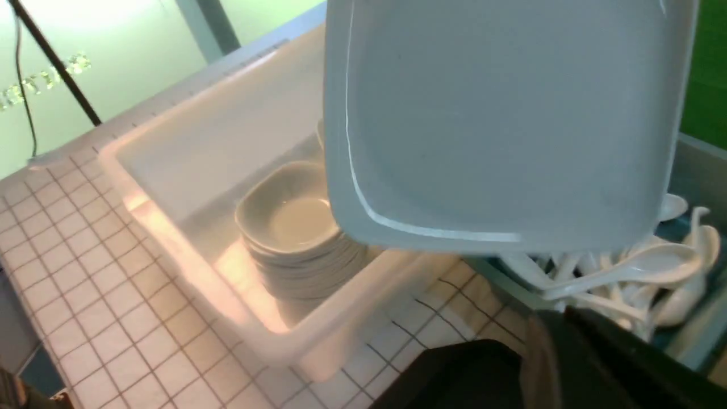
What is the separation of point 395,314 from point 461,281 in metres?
0.088

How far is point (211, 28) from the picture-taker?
1595 mm

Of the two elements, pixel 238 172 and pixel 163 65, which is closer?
pixel 238 172

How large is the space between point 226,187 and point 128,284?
186 mm

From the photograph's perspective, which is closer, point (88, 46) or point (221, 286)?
point (221, 286)

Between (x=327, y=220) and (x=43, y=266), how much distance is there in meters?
0.446

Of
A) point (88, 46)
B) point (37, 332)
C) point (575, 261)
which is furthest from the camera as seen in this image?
point (88, 46)

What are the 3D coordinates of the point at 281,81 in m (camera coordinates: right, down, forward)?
(-0.134, -0.192, 0.748)

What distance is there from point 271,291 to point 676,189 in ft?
1.611

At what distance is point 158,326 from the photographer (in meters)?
0.633

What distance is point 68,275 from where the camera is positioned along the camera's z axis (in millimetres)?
708

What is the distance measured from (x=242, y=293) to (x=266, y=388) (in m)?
0.131

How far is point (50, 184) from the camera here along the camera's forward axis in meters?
0.849

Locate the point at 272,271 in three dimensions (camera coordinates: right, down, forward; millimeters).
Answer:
(-107, 61, 543)

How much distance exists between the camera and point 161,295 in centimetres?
66.1

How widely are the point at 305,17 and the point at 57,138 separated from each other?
679mm

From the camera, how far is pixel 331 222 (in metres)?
0.563

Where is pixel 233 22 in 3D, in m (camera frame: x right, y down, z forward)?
(-0.434, -0.590, 1.592)

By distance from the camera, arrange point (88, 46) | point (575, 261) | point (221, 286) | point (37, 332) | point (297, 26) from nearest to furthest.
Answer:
point (221, 286) → point (575, 261) → point (37, 332) → point (297, 26) → point (88, 46)

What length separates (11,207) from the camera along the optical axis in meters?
0.825

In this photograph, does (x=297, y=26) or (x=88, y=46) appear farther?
(x=88, y=46)

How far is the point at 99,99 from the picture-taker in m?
1.481

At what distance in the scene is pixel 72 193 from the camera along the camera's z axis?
0.822 metres
